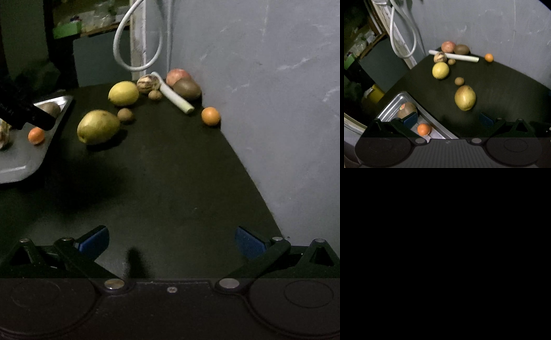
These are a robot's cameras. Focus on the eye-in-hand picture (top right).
Q1. checking depth order, the brown fruit seen at <407, 109> or the white tube seen at <454, 56> nearer the camera?
A1. It's the brown fruit.

Q2. Quick one: the large yellow-green fruit seen at <465, 98> nearer the lens than the red apple seen at <448, 47>?
A2. Yes.

Q3. Which one's further back, the yellow lemon-like fruit seen at <440, 70> or the metal tray seen at <427, 116>?
A3. That would be the yellow lemon-like fruit.

